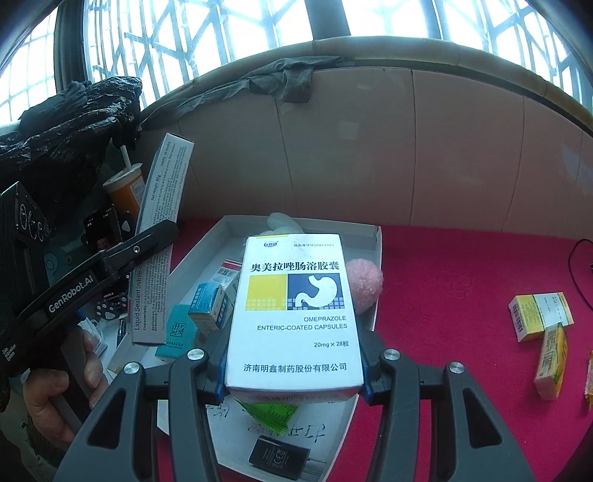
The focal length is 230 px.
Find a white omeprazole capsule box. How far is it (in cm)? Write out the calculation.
Position in the image: (295, 315)
Edge pixels: (232, 322), (354, 315)
Span in the image = √((354 - 232)² + (322 - 315)²) = 122 px
Real span ≈ 5.0 cm
Depth = focal length × real span / span in the image = 230 × 5.0 / 122 = 9.4 cm
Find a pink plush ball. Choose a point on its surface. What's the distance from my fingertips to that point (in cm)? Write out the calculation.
Where the fingertips would meet: pixel (295, 314), depth ≈ 12.9 cm
Pink plush ball: pixel (365, 284), depth ≈ 19.1 cm
Forward = object depth - fingertip depth = 19.1 - 12.9 = 6.2 cm
Right of the fingertips ≈ 6.2 cm
Down from the fingertips ≈ -0.9 cm
Straight-line distance = √(forward² + right² + down²) = √(6.2² + 6.2² + (-0.9)²) = 8.8 cm
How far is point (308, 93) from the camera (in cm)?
25.2
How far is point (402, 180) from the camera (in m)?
0.308
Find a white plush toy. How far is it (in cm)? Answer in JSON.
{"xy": [284, 223], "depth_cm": 31.0}
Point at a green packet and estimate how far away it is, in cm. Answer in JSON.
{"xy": [271, 412], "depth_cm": 14.7}
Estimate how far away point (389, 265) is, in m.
0.292
